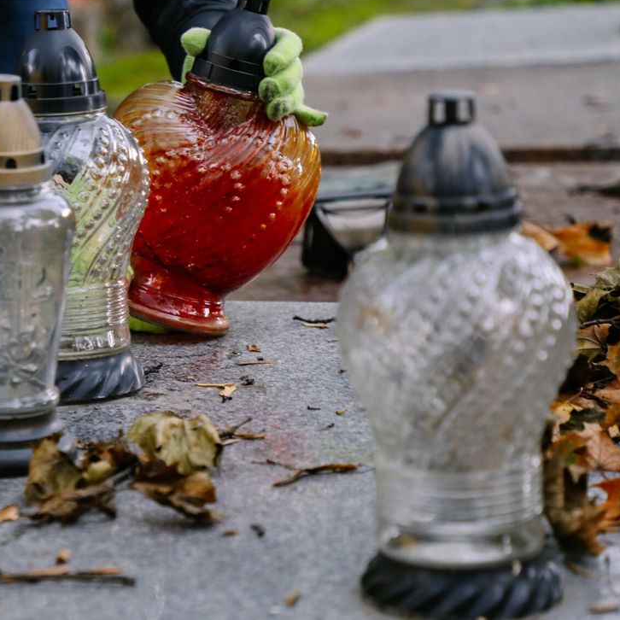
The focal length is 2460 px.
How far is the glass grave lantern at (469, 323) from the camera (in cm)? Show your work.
Edges: (456, 92), (456, 619)
True size: about 30.8 cm
Size in pixels = 619 - 92 = 527 px
Distance from the camera = focal length * true size / size in pixels = 2460 * 30.8 / 527 = 143.8 cm
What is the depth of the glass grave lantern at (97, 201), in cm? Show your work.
Edges: (65, 11), (112, 398)
True size: about 28.3 cm
Size in pixels = sqrt((112 - 65)^2 + (398 - 11)^2) = 390 px
Distance from the camera = focal length * true size / size in pixels = 2460 * 28.3 / 390 = 178.5 cm
